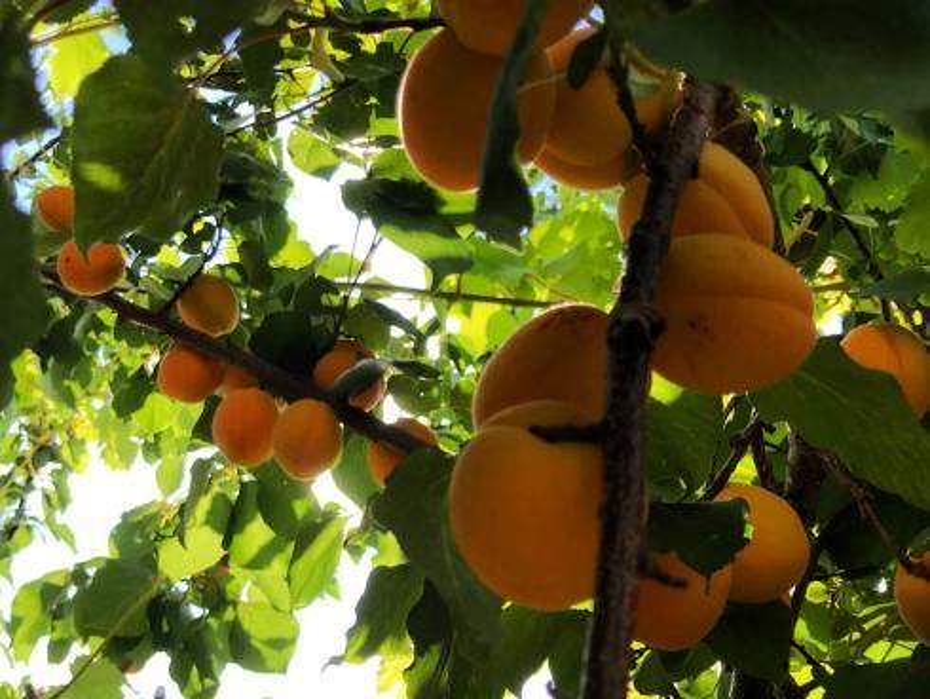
Q: How far off is the green leaf at pixel (437,546) from whoever took this picture in centimeters?
A: Estimated at 44.3 cm.
Q: Depth of the spot at (917,363) from the viewer in centimeters?
A: Looks like 58.0 cm.
Q: Which one is deeper in the image, the spot at (744,67) or the spot at (799,384)?
A: The spot at (799,384) is further.
Q: Along the viewing direction, how far away is the apricot at pixel (528,511) in centimeters?
A: Estimated at 37.2 cm.
Q: Where along the depth axis is the spot at (706,377), counting from the camera in centimeters?
A: Its depth is about 41.6 cm.
